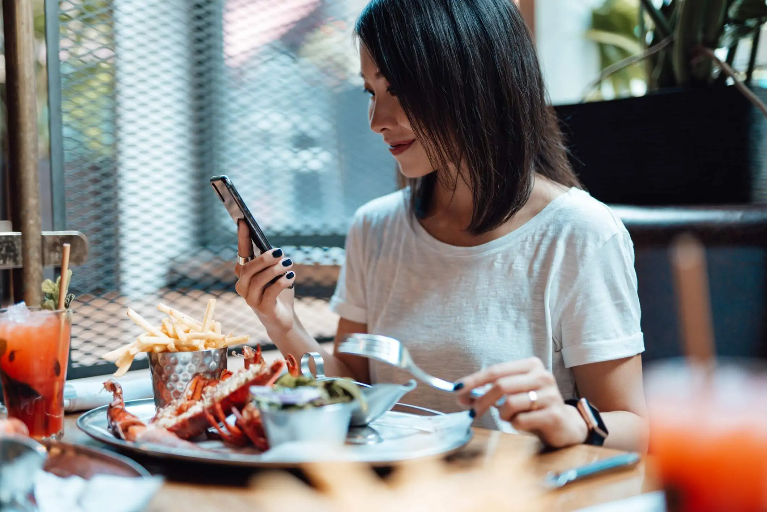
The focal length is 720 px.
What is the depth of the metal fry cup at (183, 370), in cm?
94.2
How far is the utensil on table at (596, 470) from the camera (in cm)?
70.3
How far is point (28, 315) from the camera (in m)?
0.86
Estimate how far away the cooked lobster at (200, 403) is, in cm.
81.3
